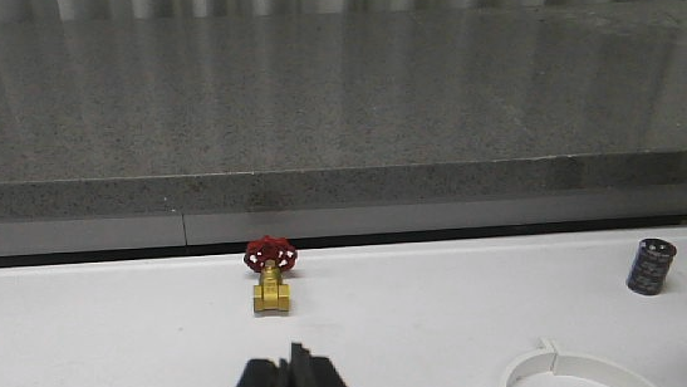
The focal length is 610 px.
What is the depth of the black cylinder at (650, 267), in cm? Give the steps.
Actual size ≈ 5.1 cm
Edge pixels: (642, 293), (660, 240)
Size in pixels = √((660 - 642)² + (293 - 240)²) = 56 px
Distance = focal length × actual size / size in pixels = 610 × 5.1 / 56 = 55.6 cm
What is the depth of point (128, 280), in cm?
61.4
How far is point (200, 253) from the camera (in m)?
0.65
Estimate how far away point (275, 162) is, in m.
0.61
